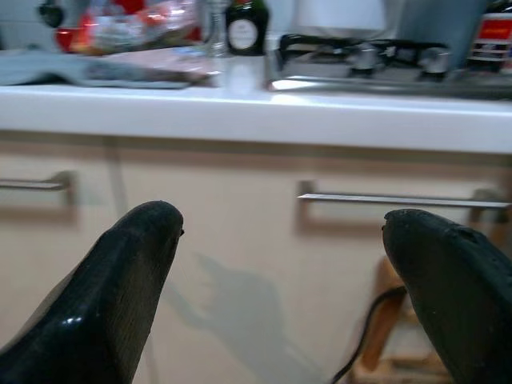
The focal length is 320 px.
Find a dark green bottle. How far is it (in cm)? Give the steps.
Pixel: (248, 16)
Opposite edges: (226, 28), (266, 28)
Size in pixels = 266 - 226 = 40 px
True size ≈ 8.3 cm
Depth = focal length * true size / size in pixels = 320 * 8.3 / 40 = 66.4 cm
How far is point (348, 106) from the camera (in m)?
0.278
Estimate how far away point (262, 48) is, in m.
0.688
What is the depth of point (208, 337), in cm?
43.2
